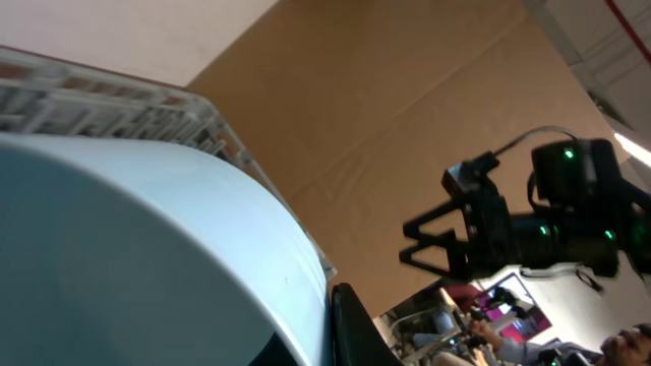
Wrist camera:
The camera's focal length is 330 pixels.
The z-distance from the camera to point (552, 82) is 762 mm.
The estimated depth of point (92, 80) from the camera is 416 mm.
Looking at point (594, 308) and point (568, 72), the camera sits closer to point (568, 72).
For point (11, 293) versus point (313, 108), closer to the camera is point (11, 293).
